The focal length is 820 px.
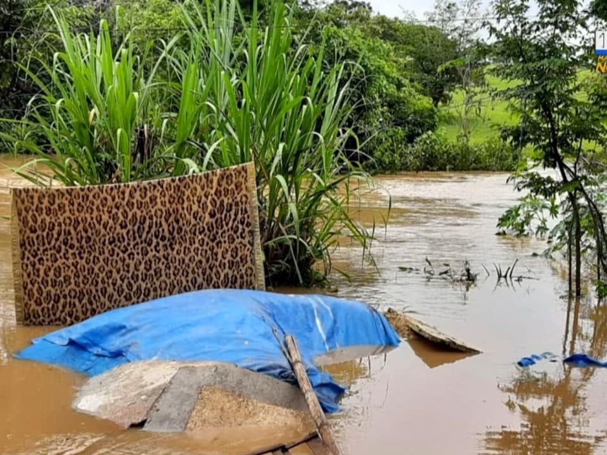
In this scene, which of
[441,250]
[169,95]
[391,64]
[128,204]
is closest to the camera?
[128,204]

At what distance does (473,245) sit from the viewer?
9.97m

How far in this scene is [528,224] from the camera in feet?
28.9

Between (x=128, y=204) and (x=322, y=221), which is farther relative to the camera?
(x=322, y=221)

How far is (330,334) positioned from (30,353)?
5.93 feet

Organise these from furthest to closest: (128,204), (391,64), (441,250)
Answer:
(391,64) → (441,250) → (128,204)

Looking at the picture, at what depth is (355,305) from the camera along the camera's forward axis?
17.8 ft

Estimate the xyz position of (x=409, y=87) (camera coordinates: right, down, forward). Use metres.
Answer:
(2.94, -3.89, 22.67)

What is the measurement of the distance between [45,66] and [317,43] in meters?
12.2

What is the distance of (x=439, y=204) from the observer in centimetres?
1479

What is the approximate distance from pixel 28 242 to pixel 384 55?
18077 millimetres

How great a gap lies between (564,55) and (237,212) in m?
2.87

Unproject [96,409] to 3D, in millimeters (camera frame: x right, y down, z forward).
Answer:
(-988, 870, 3918)

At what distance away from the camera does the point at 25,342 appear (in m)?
5.10

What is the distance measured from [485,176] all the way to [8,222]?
48.6 feet

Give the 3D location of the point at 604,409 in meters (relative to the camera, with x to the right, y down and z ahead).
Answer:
(1.58, 0.96, 4.29)

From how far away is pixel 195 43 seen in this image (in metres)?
6.36

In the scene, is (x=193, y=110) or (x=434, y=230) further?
(x=434, y=230)

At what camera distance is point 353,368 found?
4.89 meters

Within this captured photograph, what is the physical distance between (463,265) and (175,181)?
3.96 meters

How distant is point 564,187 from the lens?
6.60m

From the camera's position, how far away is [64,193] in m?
5.40

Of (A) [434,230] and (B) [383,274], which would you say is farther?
(A) [434,230]
